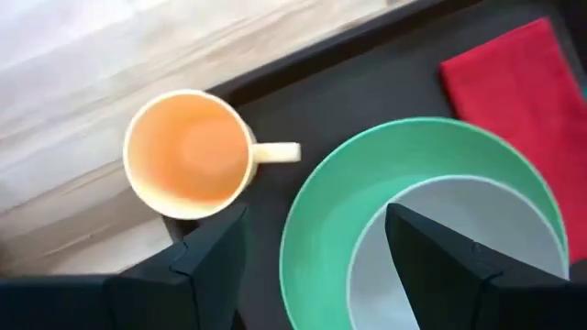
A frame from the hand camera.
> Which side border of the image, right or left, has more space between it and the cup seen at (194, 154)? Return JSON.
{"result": "right"}
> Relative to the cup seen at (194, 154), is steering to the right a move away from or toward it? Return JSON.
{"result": "away from"}
